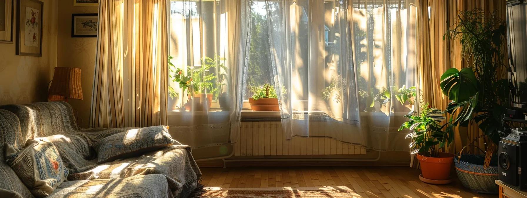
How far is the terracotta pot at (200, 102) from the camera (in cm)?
393.0
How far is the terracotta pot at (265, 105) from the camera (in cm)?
411.7
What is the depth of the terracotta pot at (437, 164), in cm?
363.3
